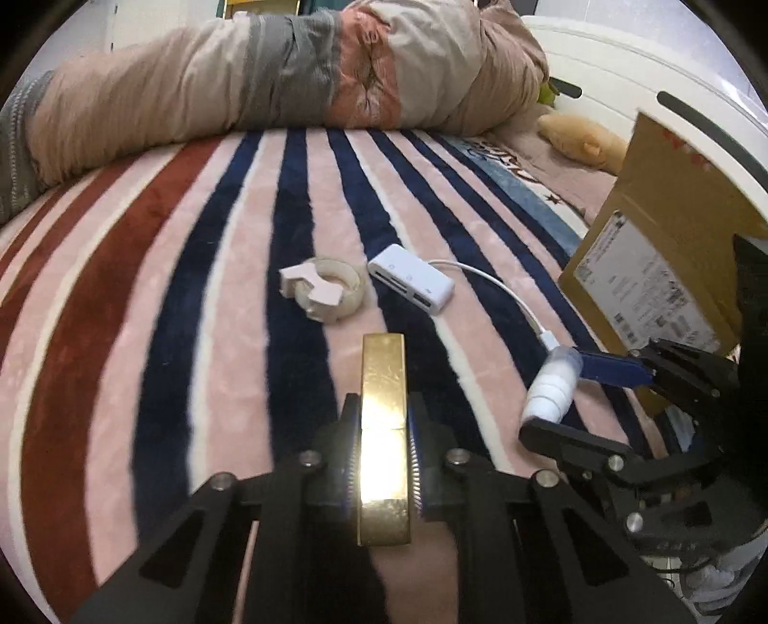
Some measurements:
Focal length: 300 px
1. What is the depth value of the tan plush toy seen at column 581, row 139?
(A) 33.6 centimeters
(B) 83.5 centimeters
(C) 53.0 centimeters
A
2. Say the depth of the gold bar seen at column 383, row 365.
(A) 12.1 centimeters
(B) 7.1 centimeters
A
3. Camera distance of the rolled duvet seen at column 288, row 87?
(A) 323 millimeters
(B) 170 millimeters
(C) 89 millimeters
A
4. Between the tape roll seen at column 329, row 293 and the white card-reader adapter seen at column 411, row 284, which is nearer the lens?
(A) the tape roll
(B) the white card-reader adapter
A
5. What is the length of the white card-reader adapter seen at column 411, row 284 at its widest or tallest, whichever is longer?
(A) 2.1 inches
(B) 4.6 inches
A
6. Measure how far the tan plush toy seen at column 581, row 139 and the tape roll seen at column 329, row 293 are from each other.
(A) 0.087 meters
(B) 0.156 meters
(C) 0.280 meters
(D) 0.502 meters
D
